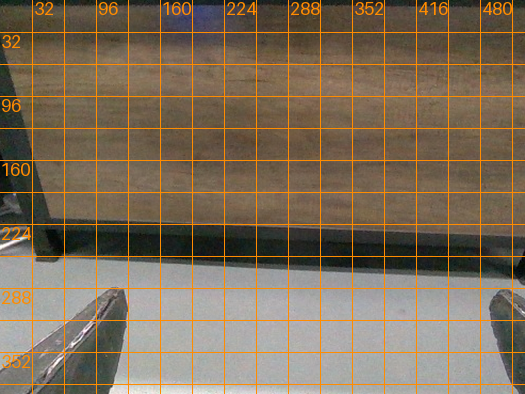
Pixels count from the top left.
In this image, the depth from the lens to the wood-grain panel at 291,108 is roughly 713 millimetres.
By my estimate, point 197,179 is 801 millimetres from the camera.
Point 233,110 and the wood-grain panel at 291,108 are 101 millimetres apart.
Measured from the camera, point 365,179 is 767 millimetres away.
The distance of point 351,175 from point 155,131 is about 359 millimetres.
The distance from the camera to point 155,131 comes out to 757 millimetres.
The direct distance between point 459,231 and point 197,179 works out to 505 millimetres.
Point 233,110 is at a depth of 724 millimetres.
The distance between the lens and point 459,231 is 793 millimetres.
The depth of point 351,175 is 766 millimetres.
